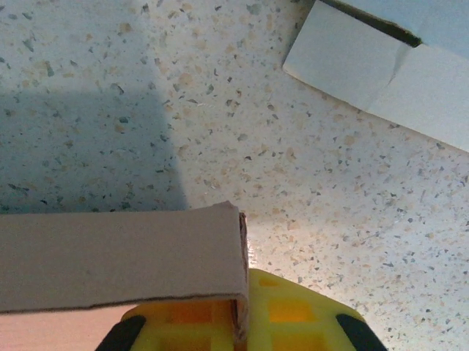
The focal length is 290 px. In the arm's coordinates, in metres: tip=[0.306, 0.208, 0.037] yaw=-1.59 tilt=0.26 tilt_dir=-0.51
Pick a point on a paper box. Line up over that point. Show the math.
Paper box: at (78, 263)
Where the gripper would land: (231, 248)
Error right in the image ≈ -0.040 m
Error up in the image ≈ 0.019 m (as if seen from straight overhead; perspective puts the point's pixel below the landing spot)
Image right, in the arm's axes = (cos(yaw), sin(yaw)) = (cos(-1.59), sin(-1.59)) = (-0.019, -1.000)
Image up, in the arm's axes = (-sin(yaw), cos(yaw)) = (1.000, -0.019)
Move = error right * image right + error up * image up = -0.040 * (-0.019, -1.000) + 0.019 * (1.000, -0.019) = (0.020, 0.040) m
New position = tip + move = (0.306, 0.208) + (0.020, 0.040) = (0.326, 0.248) m
Length of the move = sqrt(0.020^2 + 0.040^2) = 0.045 m
Already lined up (within 0.02 m)? 0.045 >= 0.02, so no
